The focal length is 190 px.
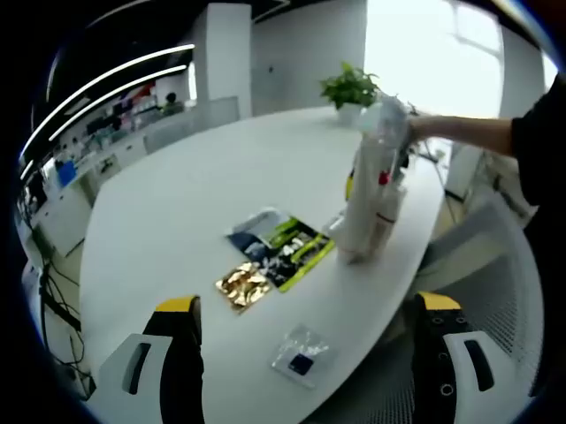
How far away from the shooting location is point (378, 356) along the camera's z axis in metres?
0.169

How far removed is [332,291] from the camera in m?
0.238

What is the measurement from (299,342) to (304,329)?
0.057 feet

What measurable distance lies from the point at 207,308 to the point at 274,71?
3.273 metres

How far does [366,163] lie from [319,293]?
0.563 ft

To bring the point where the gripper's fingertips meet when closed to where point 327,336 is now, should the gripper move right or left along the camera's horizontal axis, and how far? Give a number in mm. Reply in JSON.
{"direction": "right", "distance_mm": 34}

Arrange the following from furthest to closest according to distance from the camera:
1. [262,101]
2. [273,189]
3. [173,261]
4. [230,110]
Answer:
[262,101]
[230,110]
[273,189]
[173,261]

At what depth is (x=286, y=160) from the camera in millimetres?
542

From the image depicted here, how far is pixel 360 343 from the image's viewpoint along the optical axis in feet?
0.595

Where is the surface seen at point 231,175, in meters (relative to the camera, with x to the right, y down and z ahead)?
(-0.191, -0.116, 0.479)

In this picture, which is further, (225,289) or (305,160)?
(305,160)

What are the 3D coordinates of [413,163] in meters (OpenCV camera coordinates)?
(0.404, -0.195, 0.572)

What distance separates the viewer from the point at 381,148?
175 millimetres

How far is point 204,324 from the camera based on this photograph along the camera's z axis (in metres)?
0.192

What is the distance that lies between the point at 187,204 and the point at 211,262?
0.197 m

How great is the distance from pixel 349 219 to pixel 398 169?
0.420ft

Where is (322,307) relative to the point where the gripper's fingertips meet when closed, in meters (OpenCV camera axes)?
(0.029, 0.065, 0.096)

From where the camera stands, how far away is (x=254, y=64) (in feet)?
7.864

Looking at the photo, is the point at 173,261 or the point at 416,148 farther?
the point at 416,148

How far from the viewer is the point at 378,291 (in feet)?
0.766

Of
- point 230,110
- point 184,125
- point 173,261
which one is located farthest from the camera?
point 230,110

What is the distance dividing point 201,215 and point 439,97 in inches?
92.42

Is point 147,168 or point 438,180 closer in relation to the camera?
point 438,180

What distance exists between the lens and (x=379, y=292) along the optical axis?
0.761ft

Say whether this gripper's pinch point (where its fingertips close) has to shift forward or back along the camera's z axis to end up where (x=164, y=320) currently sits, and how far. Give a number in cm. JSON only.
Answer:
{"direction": "back", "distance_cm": 6.0}

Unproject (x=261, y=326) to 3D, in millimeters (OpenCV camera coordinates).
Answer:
(-49, 133, 200)

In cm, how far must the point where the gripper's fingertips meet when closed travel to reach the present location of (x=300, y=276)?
13.5
